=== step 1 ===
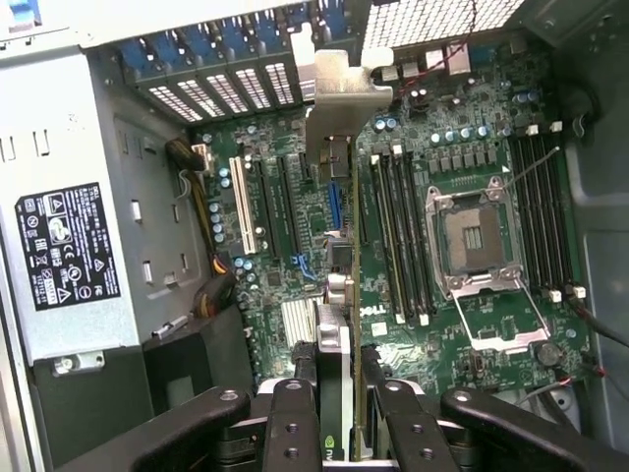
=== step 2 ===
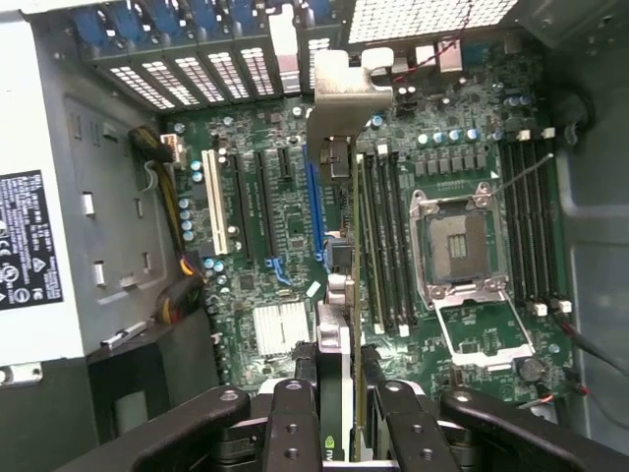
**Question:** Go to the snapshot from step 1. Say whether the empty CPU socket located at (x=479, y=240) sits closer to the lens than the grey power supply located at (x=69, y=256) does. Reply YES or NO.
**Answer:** NO

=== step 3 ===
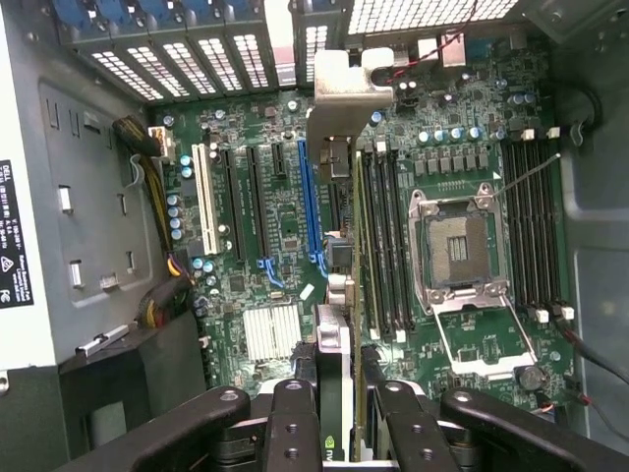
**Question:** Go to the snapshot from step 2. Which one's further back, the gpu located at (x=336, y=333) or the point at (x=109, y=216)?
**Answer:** the point at (x=109, y=216)

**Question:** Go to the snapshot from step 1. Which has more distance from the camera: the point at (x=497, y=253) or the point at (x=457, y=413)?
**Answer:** the point at (x=497, y=253)

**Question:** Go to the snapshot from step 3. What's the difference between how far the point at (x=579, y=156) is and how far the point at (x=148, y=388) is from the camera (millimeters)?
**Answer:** 93 millimetres

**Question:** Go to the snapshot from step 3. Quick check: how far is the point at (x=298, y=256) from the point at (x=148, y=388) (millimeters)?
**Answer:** 152 millimetres

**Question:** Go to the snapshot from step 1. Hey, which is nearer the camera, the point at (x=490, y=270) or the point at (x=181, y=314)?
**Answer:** the point at (x=181, y=314)

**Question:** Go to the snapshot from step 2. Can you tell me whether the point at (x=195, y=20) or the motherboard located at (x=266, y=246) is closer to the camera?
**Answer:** the point at (x=195, y=20)

